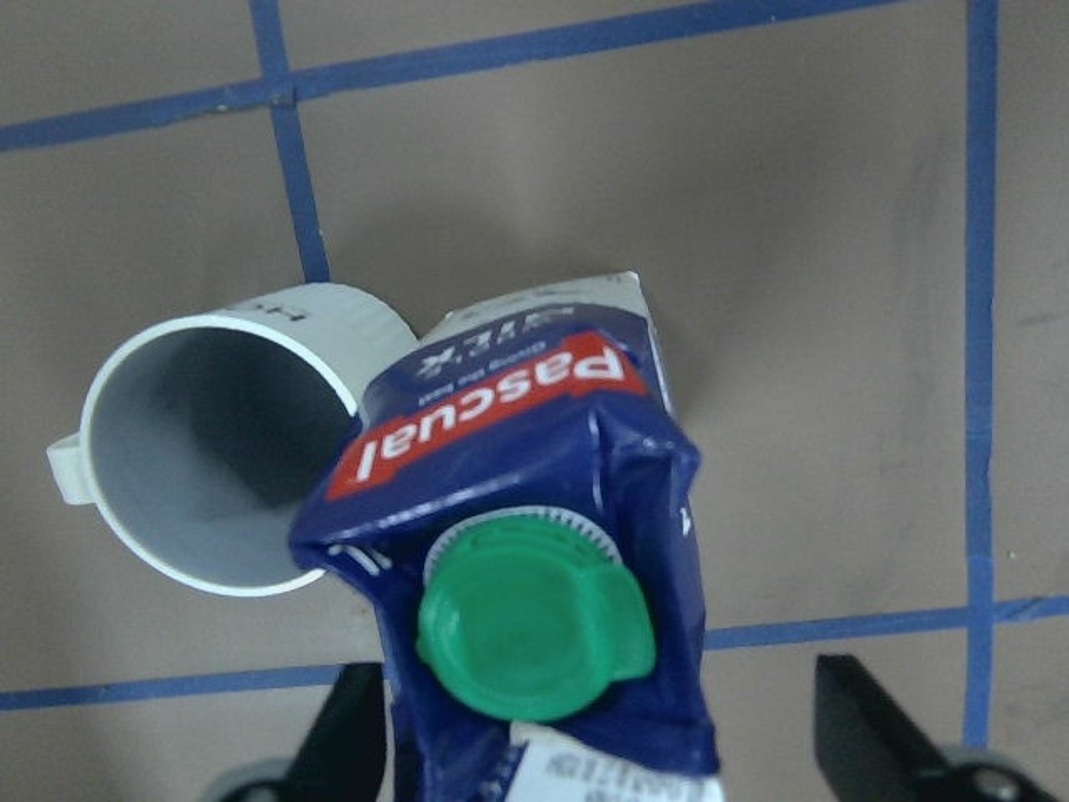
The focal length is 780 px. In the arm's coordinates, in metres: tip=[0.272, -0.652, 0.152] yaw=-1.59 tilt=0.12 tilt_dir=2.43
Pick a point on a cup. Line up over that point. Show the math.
Cup: pixel (217, 416)
Spot straight below the gripper: (597, 467)
Offset right in the picture ≈ -0.136 m
Offset up in the picture ≈ 0.029 m
Picture right, in the arm's axes = (cos(yaw), sin(yaw)) = (cos(-1.59), sin(-1.59)) = (-0.019, -1.000)
Picture up, in the arm's axes = (-sin(yaw), cos(yaw)) = (1.000, -0.019)
Move = offset right × picture right + offset up × picture up = -0.136 × (-0.019, -1.000) + 0.029 × (1.000, -0.019) = (0.032, 0.135) m
Target = tip + move = (0.272, -0.652) + (0.032, 0.135) = (0.304, -0.517) m
Length of the move = √(0.032² + 0.135²) = 0.139 m
Lined up to begin with (within 0.02 m)? 0.139 ≥ 0.02, so no
